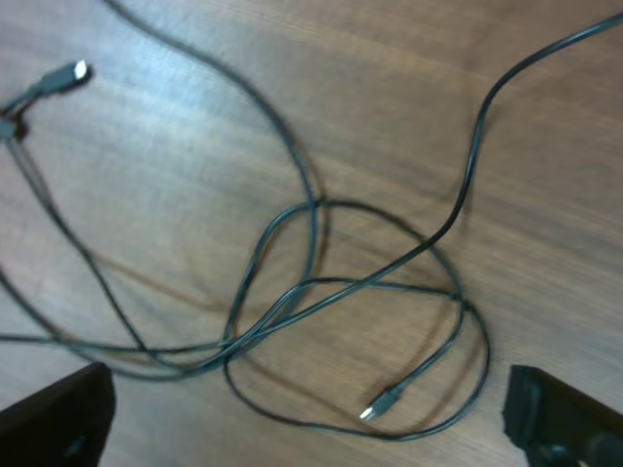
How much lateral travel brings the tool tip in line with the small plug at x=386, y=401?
39mm to the right

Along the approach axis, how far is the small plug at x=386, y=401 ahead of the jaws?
105mm

